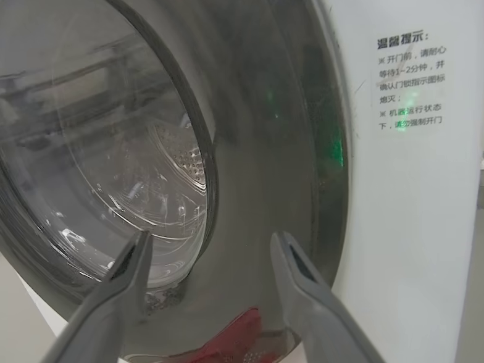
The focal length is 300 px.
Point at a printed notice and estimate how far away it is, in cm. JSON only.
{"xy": [410, 70], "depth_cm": 15.1}
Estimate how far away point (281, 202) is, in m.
0.178
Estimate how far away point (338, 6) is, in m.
0.153
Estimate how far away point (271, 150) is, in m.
0.166
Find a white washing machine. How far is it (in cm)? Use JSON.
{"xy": [215, 107], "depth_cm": 17.3}
